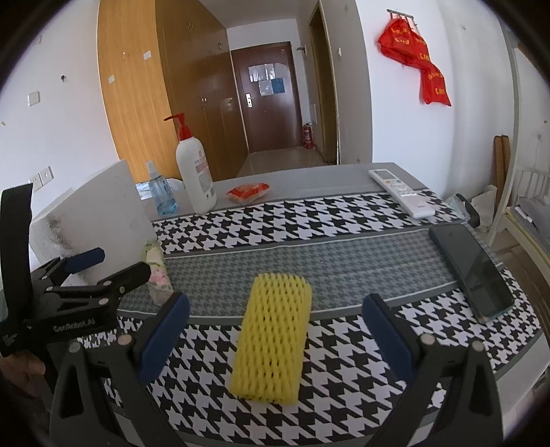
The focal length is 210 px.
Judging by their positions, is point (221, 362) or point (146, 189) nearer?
point (221, 362)

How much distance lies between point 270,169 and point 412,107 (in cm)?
207.2

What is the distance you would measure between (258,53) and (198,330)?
3.96 metres

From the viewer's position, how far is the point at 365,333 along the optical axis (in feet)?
0.53

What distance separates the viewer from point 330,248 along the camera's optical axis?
0.26 m

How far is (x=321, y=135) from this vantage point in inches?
104.16

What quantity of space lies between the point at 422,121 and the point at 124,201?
5.105ft

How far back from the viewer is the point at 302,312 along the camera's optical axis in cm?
16.3

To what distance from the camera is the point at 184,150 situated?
0.32 meters

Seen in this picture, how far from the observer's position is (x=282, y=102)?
10.316 ft

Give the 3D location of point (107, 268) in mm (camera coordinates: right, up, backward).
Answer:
(-225, -45, -213)

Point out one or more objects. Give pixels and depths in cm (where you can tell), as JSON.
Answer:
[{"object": "dark phone", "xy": [474, 272]}, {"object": "small blue spray bottle", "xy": [160, 189], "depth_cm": 39.3}, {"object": "yellow foam net sleeve", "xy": [272, 340]}, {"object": "white remote", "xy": [402, 196], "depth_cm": 30.5}, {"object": "tissue pack", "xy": [156, 272], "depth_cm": 22.1}]

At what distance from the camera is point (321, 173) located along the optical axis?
0.47m

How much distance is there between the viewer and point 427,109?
921 millimetres

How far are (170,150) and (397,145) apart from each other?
152.9cm

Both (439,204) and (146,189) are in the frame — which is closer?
(439,204)

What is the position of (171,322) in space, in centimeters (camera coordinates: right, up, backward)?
(-4.9, -4.2, -8.5)

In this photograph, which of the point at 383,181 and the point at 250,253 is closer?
the point at 250,253
